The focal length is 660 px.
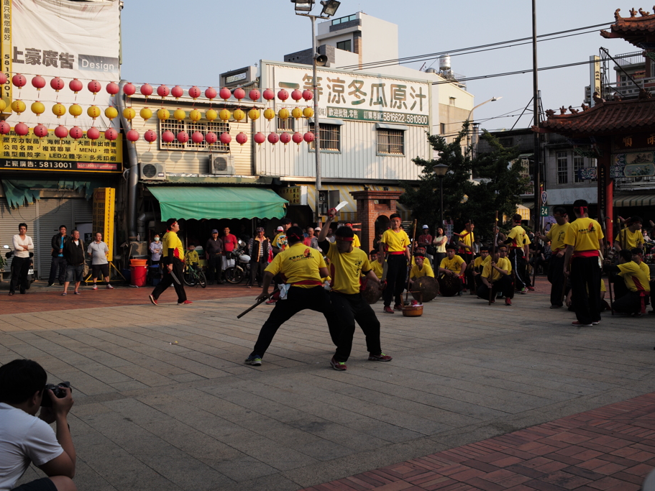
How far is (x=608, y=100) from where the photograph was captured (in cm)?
1586

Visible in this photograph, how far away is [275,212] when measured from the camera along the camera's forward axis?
22024 millimetres

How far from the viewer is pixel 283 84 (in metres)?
23.9

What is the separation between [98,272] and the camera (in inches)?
701

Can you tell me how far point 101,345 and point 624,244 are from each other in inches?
363

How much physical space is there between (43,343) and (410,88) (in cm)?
2130

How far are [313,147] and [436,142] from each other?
4603mm

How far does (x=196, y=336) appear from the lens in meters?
9.45

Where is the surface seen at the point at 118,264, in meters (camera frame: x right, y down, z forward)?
(-6.73, 0.60, 21.33)

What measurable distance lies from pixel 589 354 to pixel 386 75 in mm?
20759

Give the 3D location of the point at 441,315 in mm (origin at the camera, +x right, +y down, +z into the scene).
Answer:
(1948, 1207, 11244)

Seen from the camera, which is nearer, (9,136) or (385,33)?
(9,136)

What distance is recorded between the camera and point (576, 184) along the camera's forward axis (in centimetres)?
3263

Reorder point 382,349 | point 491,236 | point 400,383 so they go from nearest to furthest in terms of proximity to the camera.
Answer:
point 400,383, point 382,349, point 491,236

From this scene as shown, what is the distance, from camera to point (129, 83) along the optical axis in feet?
67.3

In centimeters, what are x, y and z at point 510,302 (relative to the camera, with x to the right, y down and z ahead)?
(357, 111, 1274)

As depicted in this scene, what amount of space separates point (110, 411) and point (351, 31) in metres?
41.6

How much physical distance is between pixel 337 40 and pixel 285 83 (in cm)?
2307

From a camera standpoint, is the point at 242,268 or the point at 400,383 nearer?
the point at 400,383

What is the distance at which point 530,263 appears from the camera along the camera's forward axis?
1772 cm

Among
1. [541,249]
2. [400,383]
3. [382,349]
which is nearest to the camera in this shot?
[400,383]

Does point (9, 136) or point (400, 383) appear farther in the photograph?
point (9, 136)

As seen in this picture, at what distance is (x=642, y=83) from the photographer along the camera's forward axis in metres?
28.8
